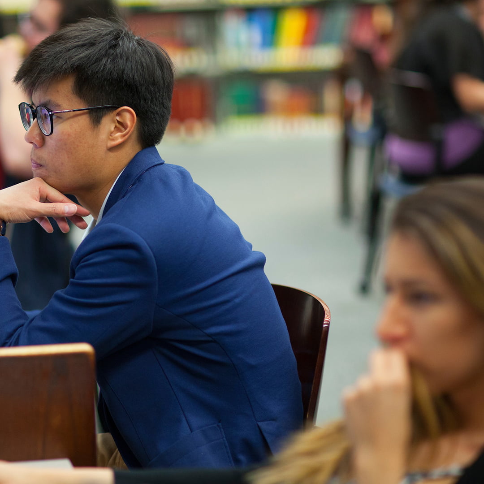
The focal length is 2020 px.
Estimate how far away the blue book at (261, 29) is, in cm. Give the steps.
Endpoints: (261, 9), (261, 49)
Actual size ≈ 20.3 cm
Size in the image = 49 - 9 = 40 px
Distance = focal length × actual size / size in the image = 2020 × 20.3 / 40 = 1025.2 cm
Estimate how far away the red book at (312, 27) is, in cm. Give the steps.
Endpoints: (314, 7), (309, 45)
Actual size ≈ 19.0 cm
Size in the image = √((314 - 309)² + (45 - 7)²) = 38 px
Distance = focal length × actual size / size in the image = 2020 × 19.0 / 38 = 1010.0 cm
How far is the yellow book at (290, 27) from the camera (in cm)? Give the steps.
Endpoints: (292, 7), (292, 47)
Actual size ≈ 19.8 cm
Size in the image = 47 - 7 = 40 px
Distance = focal length × actual size / size in the image = 2020 × 19.8 / 40 = 999.9 cm
